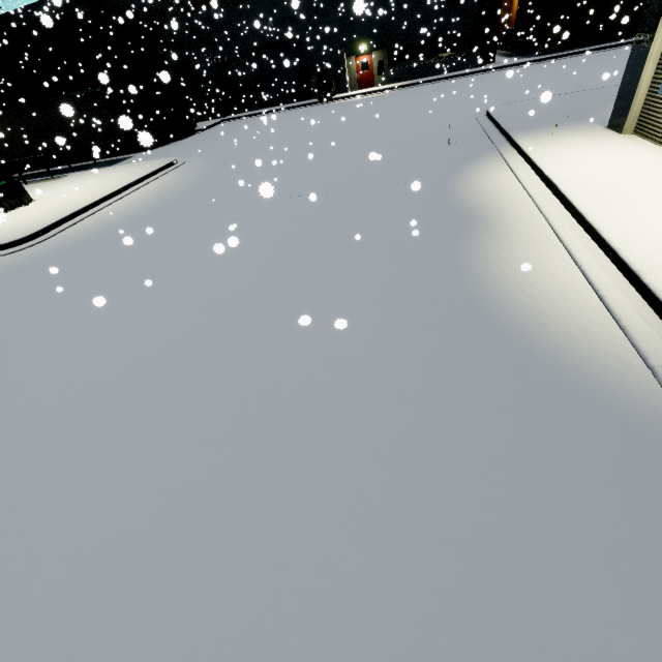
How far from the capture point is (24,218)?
1313cm

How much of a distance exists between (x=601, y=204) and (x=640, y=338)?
11.3 feet

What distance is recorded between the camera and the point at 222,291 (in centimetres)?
639

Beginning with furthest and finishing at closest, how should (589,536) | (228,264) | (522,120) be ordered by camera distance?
(522,120), (228,264), (589,536)

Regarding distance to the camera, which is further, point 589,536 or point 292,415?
point 292,415

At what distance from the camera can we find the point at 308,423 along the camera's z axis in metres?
3.72

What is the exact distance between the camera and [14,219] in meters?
13.3

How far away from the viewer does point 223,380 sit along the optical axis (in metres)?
4.48

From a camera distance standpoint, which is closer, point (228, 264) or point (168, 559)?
point (168, 559)

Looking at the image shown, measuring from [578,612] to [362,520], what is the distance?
5.04ft

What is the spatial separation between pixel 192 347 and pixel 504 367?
4.38 meters

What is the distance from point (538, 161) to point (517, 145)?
1958 mm

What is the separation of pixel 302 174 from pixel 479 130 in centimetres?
681

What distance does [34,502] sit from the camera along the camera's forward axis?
3.54 m

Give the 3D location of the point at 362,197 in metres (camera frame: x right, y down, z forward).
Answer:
(0.86, -3.67, 9.06)

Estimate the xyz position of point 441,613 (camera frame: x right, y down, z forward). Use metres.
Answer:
(0.77, 1.97, 2.31)

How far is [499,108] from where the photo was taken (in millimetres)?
13531

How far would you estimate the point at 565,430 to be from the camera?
3131 millimetres

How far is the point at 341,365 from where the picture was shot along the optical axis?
431 cm

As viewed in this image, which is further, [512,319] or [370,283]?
[370,283]

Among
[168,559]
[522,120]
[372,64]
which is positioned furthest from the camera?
[372,64]

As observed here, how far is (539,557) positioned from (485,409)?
1327 mm

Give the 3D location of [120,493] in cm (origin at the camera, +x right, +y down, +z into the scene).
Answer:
(-219, 169, 344)
